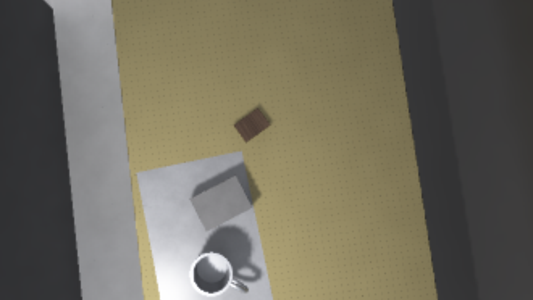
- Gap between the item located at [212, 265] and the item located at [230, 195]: 3.6 centimeters
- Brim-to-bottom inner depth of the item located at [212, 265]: 7.9 centimeters
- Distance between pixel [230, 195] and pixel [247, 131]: 13.1 centimeters
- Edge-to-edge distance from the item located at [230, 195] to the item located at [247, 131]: 6.6 centimeters
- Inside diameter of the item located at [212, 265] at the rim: 6.5 centimeters
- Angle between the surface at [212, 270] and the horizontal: 1 degree
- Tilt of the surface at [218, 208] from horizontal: 0 degrees
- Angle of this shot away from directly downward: 6 degrees
